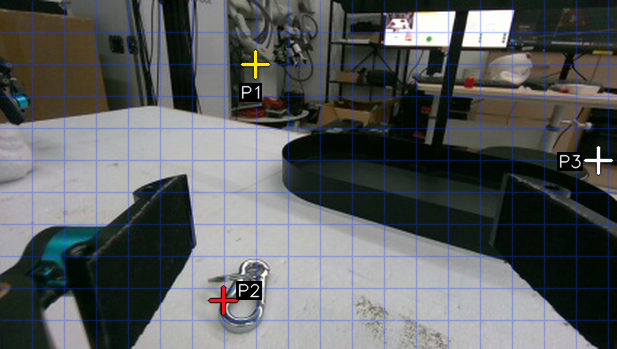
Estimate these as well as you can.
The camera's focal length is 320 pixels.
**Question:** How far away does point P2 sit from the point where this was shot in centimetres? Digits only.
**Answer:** 16.7

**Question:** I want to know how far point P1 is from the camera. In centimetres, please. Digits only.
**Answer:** 308.2

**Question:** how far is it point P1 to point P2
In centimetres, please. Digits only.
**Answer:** 316.2

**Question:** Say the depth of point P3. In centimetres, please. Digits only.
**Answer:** 195.2

